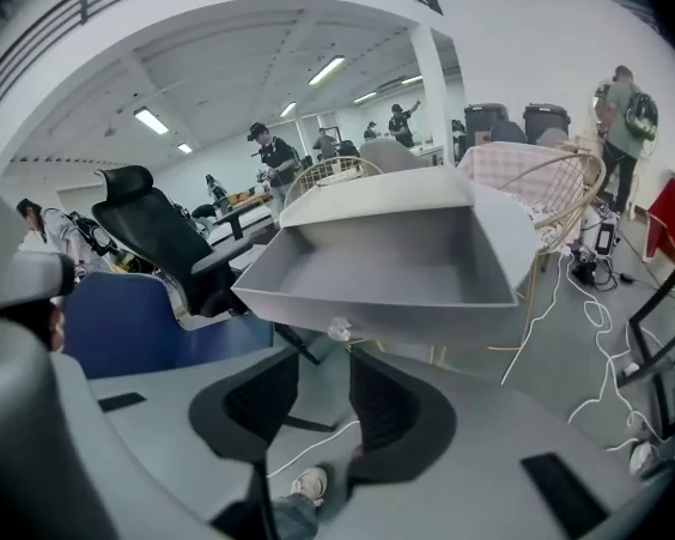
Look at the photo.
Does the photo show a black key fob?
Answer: nope
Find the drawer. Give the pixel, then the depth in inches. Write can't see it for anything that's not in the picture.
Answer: 402,264, 8 inches
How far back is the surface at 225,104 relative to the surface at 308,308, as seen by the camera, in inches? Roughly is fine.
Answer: 98 inches
